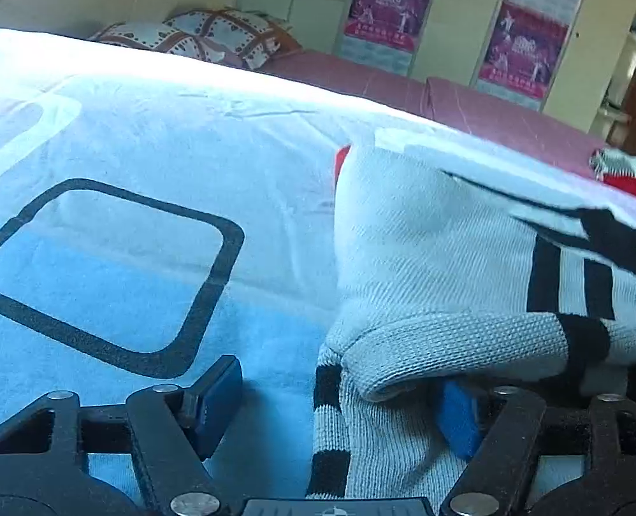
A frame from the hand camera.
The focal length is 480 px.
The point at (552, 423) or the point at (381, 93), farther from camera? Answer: point at (381, 93)
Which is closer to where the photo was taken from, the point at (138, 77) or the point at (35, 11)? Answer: point at (138, 77)
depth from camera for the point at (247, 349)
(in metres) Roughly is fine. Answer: 0.17
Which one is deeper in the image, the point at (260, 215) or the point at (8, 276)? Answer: point at (260, 215)
